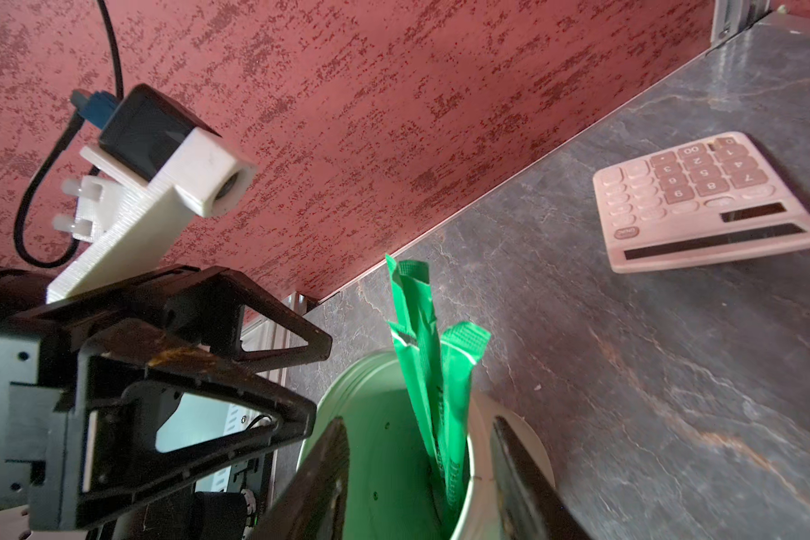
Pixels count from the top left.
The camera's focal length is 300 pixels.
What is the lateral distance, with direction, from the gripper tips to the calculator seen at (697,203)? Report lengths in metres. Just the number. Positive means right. 0.225
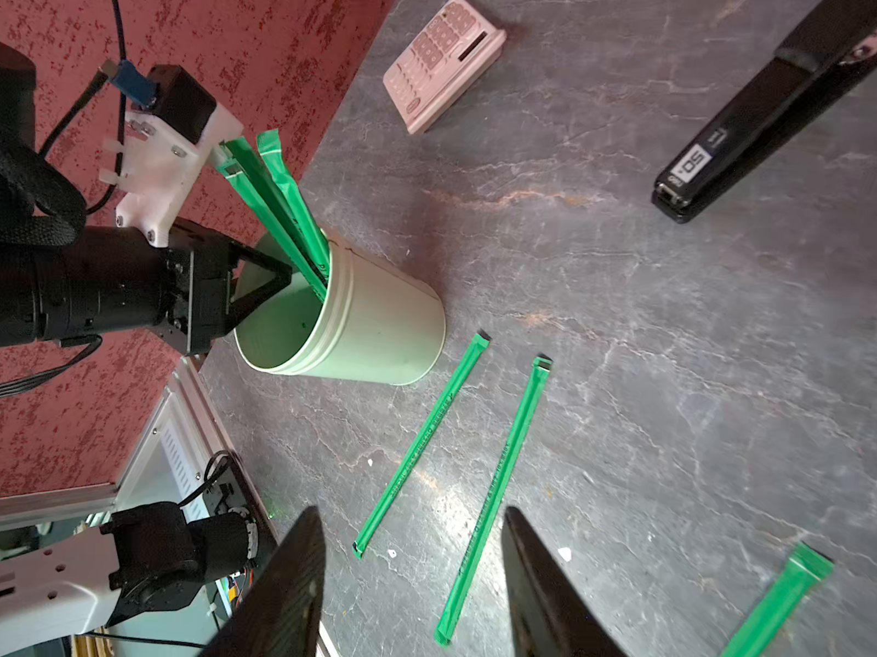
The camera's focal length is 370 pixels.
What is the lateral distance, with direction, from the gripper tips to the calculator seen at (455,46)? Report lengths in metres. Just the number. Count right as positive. 0.040
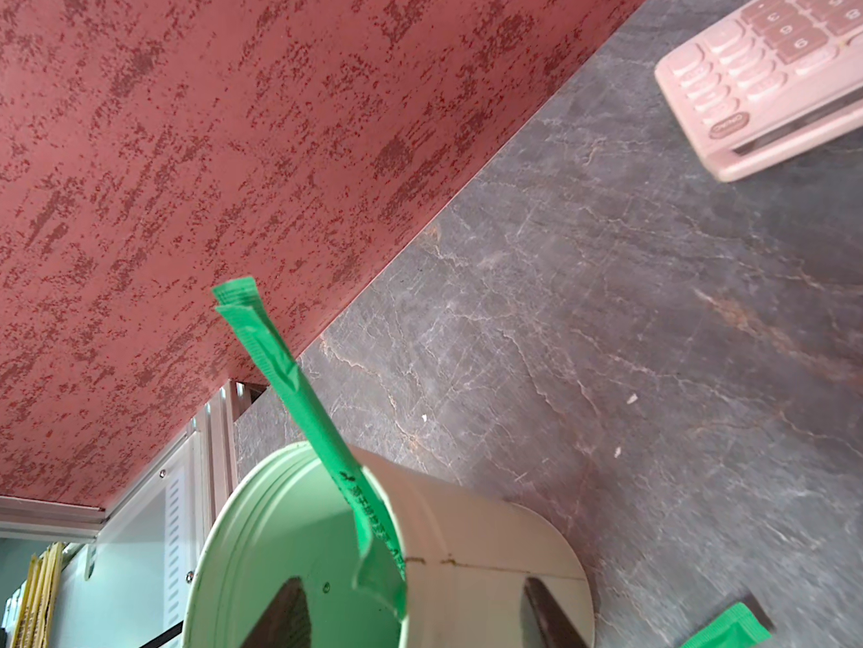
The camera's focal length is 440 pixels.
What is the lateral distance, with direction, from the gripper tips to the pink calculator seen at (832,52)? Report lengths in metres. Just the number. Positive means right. 0.208
